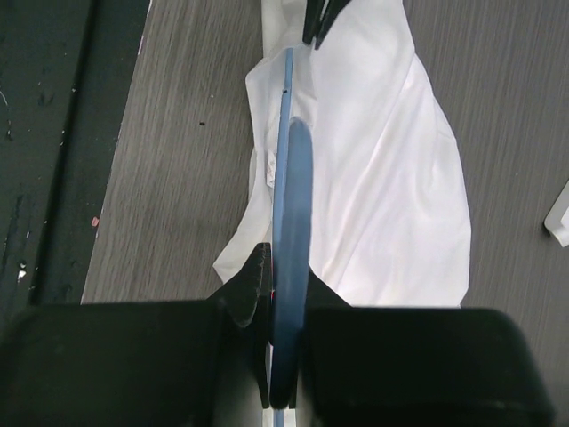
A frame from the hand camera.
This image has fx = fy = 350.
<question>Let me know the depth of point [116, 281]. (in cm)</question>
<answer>About 25.3 centimetres.</answer>
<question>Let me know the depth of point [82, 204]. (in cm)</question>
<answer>About 24.5 centimetres.</answer>
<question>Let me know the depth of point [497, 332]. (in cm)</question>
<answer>About 3.3 centimetres.</answer>
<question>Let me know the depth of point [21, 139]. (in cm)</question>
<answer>About 22.4 centimetres.</answer>
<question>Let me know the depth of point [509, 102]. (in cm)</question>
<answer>About 41.3 centimetres.</answer>
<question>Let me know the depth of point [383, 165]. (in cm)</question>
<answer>About 31.5 centimetres.</answer>
